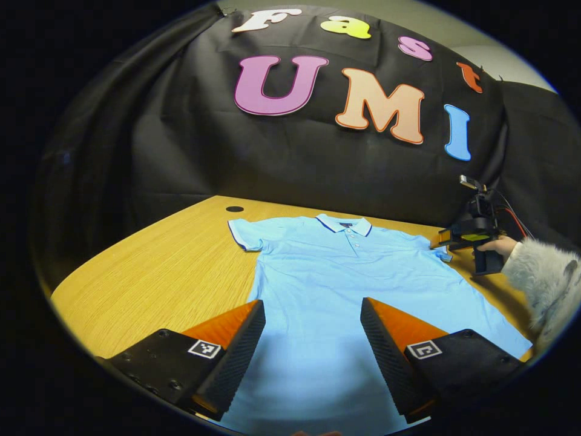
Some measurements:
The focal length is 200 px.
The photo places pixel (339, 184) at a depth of 61.4 centimeters.
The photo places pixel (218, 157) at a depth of 61.1 centimeters.
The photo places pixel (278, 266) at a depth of 29.6 centimeters.
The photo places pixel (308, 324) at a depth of 18.5 centimeters.
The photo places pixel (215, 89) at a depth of 50.8 centimeters.
